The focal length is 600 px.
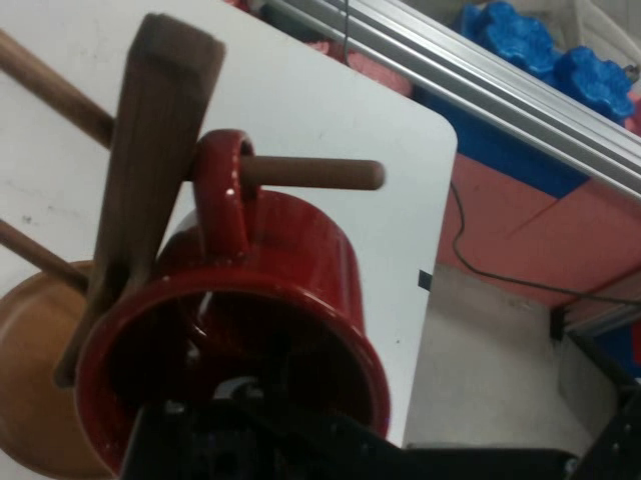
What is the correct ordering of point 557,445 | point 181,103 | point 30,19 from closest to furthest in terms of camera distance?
point 181,103
point 30,19
point 557,445

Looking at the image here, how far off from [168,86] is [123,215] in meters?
0.07

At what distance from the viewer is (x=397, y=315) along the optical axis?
1.735 feet

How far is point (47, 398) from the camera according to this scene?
387mm

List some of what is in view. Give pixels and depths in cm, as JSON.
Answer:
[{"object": "round wooden peg", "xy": [321, 173], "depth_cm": 19.0}]

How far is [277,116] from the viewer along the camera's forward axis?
1.901ft

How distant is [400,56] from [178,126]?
0.72 meters

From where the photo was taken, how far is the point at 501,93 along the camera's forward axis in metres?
0.86

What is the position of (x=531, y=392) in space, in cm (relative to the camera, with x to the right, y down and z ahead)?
(43.2, 31.6, 125.6)

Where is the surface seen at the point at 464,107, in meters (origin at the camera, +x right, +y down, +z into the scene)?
(0.207, -0.192, 0.882)

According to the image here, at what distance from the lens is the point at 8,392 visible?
0.38 metres

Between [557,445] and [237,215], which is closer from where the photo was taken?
[237,215]

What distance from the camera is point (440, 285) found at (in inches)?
50.36

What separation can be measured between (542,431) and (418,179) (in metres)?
0.83

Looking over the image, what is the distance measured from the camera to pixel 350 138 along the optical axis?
0.60 m

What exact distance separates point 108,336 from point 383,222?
0.41 metres

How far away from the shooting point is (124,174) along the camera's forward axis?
0.639 ft

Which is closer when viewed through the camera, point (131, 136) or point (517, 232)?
point (131, 136)
